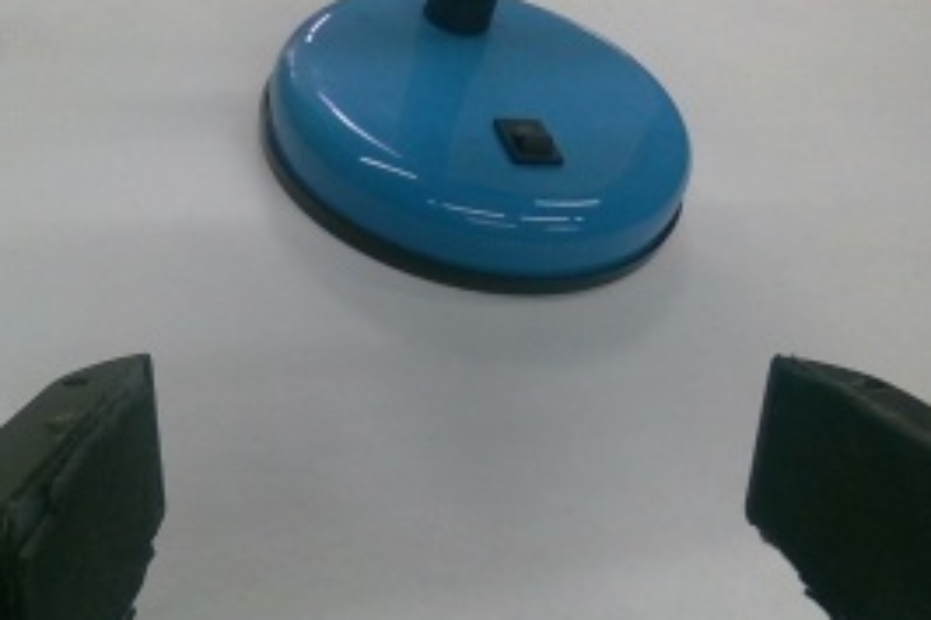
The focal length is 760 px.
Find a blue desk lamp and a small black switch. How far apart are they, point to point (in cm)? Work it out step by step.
Blue desk lamp: at (477, 148), depth ~ 21.8 cm
Small black switch: at (523, 134), depth ~ 22.1 cm
Difference across the image ~ 1.5 cm
Depth difference = 22.1 - 21.8 = 0.3 cm
Total distance = sqrt(difference across the image**2 + depth difference**2) = sqrt(1.5**2 + 0.3**2) = 1.5 cm
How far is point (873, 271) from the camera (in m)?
0.254
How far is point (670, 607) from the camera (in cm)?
16.2
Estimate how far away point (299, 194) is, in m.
0.224
